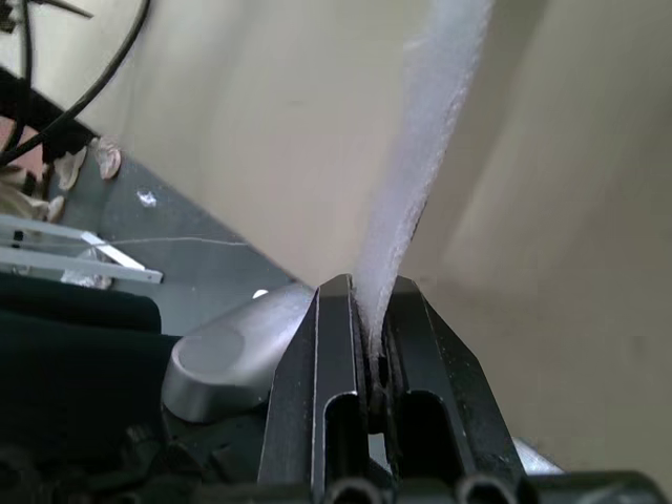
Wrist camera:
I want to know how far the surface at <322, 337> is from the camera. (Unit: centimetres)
about 7.0 centimetres
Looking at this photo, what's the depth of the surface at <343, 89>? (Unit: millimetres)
about 132 millimetres
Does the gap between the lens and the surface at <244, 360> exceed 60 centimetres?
no
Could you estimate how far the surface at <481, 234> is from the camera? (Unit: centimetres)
about 9.8 centimetres
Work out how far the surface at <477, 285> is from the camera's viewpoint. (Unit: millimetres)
about 98 millimetres
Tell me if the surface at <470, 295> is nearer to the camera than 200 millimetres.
yes
